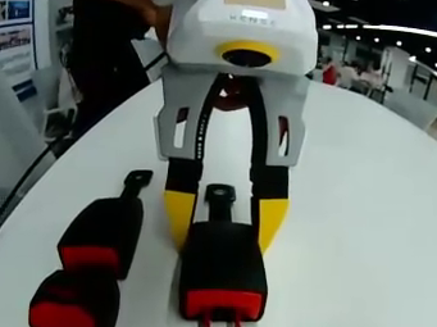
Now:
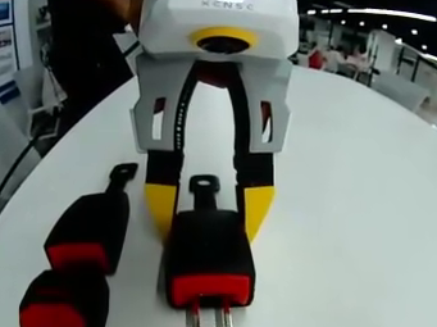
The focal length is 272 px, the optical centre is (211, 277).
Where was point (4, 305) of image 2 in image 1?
[12, 301]
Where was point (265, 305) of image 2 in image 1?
[275, 314]
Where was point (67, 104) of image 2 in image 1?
[81, 107]
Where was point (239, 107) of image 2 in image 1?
[257, 120]
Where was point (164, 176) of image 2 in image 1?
[183, 184]
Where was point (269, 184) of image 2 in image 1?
[284, 196]
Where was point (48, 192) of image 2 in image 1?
[62, 193]
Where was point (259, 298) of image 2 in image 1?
[269, 309]
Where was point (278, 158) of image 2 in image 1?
[293, 171]
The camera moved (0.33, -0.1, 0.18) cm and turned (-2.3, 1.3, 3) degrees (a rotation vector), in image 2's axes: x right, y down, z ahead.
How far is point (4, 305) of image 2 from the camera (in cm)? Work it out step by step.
Match in image 1: (12, 301)
Lens distortion: too large to triangulate
Depth by eye ≈ 16.3 cm
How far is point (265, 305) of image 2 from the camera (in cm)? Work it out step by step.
Match in image 1: (275, 314)
Lens distortion: small
Corrected for the turn = (275, 314) rotated by (2.3, -1.3, -3) degrees = (270, 300)
Parallax in x = 270 - 265 = 5 px, too small to triangulate
Depth by eye ≈ 17.3 cm
